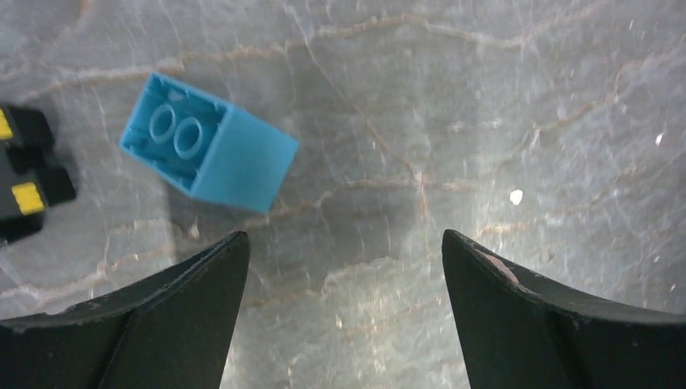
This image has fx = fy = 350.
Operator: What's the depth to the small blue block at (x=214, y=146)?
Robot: 10.7cm
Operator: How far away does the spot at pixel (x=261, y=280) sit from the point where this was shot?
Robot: 15.7cm
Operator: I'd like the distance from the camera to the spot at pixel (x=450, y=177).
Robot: 17.2cm
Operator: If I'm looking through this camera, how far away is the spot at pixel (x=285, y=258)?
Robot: 15.8cm
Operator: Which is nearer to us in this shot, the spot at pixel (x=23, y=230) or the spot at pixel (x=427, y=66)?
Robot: the spot at pixel (x=23, y=230)
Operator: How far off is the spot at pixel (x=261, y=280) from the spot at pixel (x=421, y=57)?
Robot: 12.5cm
